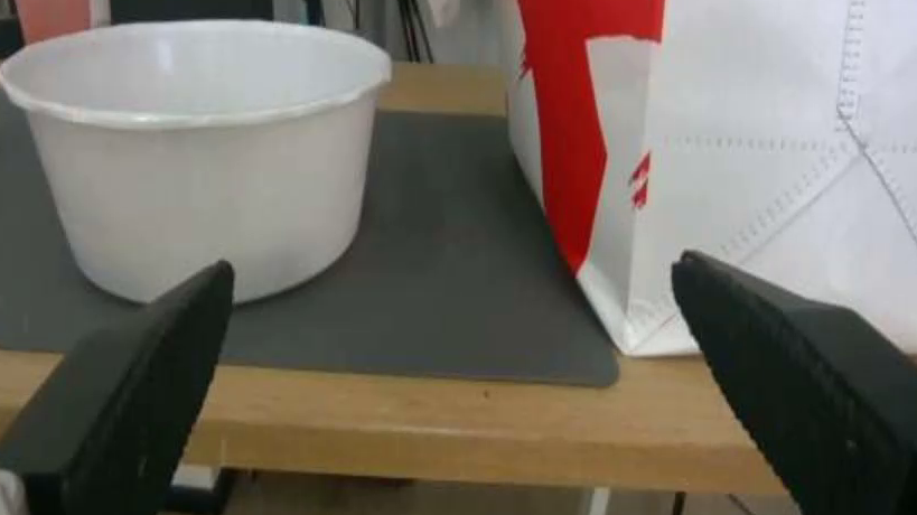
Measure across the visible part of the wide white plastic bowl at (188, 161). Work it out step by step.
True size ≈ 17.6 cm
Endpoints: (41, 161), (366, 161)
Size in the image = 366 - 41 = 325 px
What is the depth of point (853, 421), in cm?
7.6
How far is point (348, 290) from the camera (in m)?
0.332
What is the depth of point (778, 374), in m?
0.090
